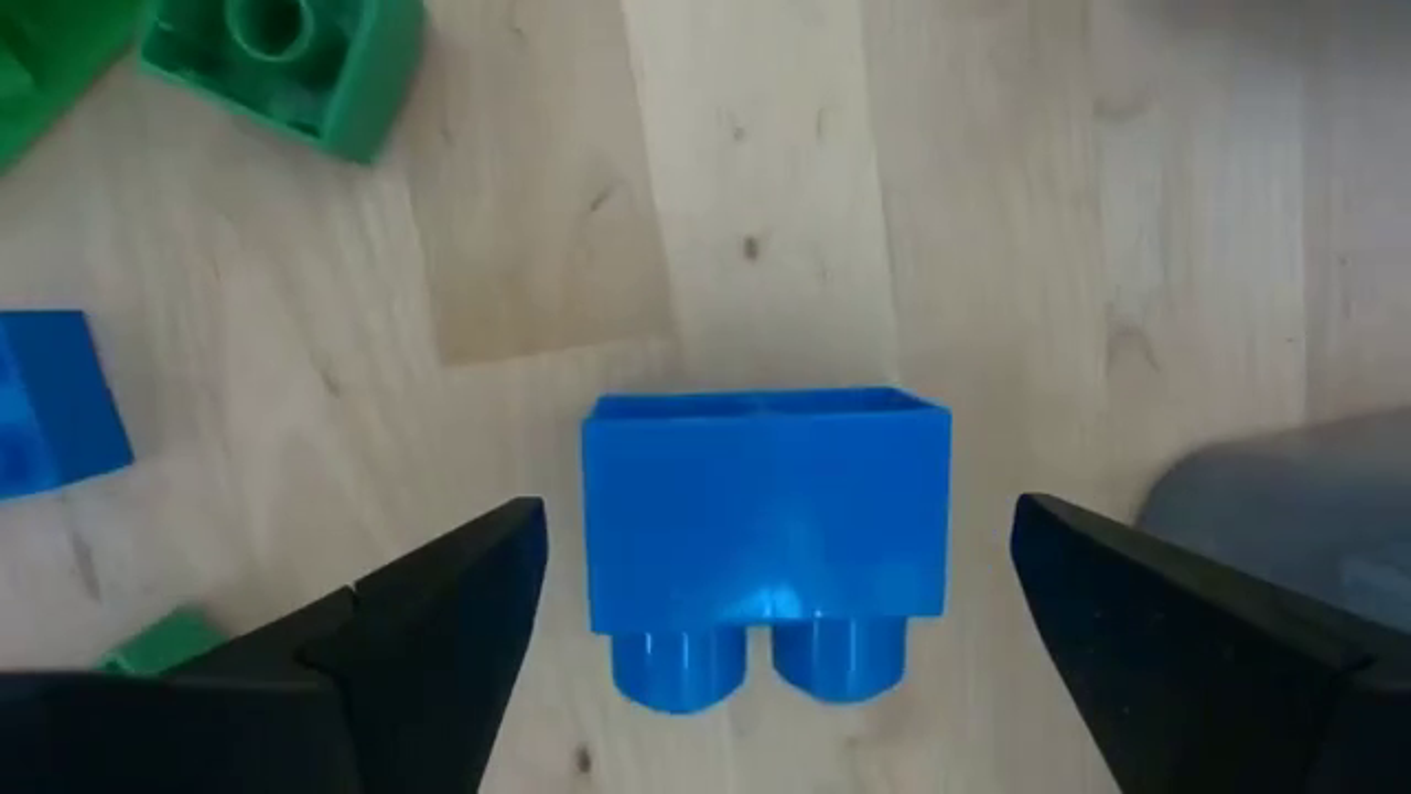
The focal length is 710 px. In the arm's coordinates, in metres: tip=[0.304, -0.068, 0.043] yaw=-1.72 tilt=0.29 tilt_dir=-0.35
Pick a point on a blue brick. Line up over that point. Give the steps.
Blue brick: pixel (768, 543)
Spot straight below the gripper: (774, 517)
Gap right in the picture ≈ -0.001 m
Gap up in the picture ≈ -0.004 m
Picture right, in the arm's axes = (cos(yaw), sin(yaw)) = (cos(-1.72), sin(-1.72)) = (-0.149, -0.989)
Picture up, in the arm's axes = (-sin(yaw), cos(yaw)) = (0.989, -0.149)
Move = gap right * picture right + gap up * picture up = -0.001 * (-0.149, -0.989) + (-0.004) * (0.989, -0.149) = (-0.004, 0.002) m
Goal = tip + move = (0.304, -0.068) + (-0.004, 0.002) = (0.300, -0.066) m
Distance to move = sqrt((-0.004)^2 + 0.002^2) = 0.004 m
Lined up to begin with (within 0.02 m)? 0.004 < 0.02, so yes
